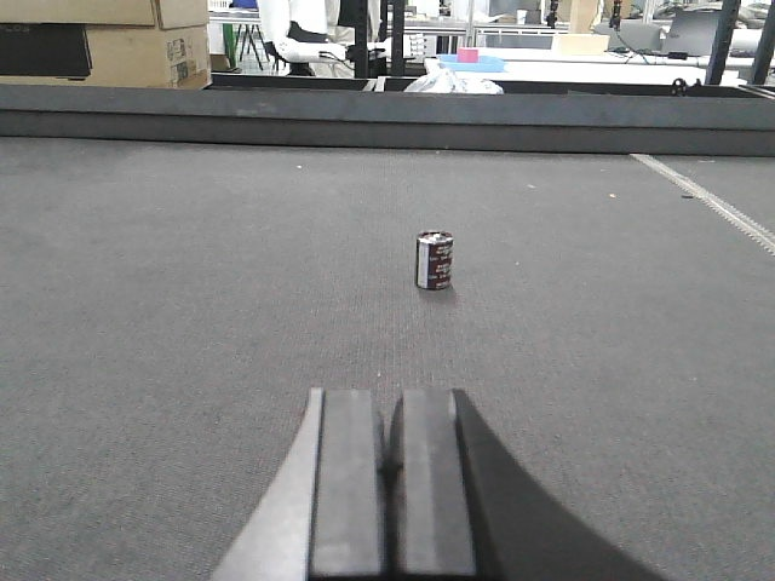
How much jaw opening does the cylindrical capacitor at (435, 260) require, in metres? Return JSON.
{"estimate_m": 0.030}
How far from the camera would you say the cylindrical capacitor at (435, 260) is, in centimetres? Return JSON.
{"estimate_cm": 47.8}
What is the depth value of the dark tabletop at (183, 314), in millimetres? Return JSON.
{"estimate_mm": 449}
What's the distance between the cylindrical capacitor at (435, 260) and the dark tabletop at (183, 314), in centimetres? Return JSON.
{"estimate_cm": 19.8}
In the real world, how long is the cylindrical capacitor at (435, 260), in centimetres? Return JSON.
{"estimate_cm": 4.8}
